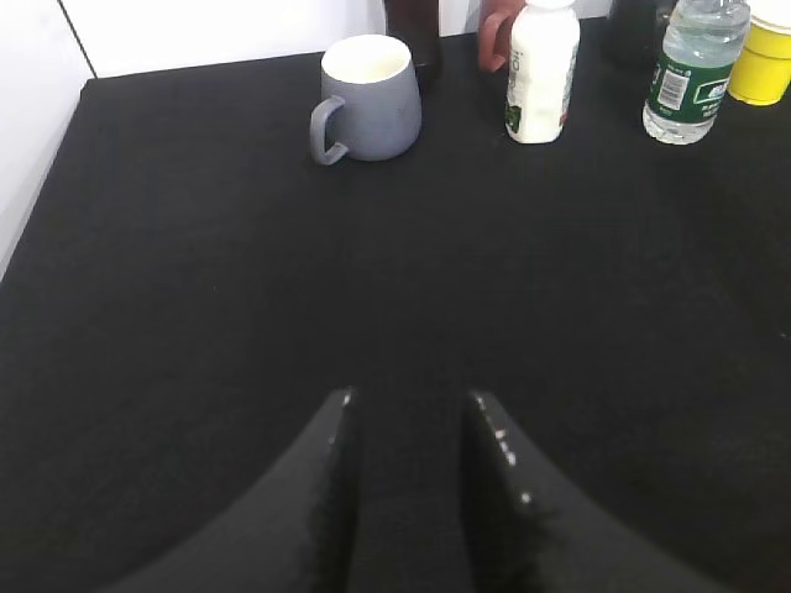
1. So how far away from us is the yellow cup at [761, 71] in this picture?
Approx. 550 millimetres.
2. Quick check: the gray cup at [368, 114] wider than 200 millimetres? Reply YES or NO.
NO.
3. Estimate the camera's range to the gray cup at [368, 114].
Approx. 498 millimetres.
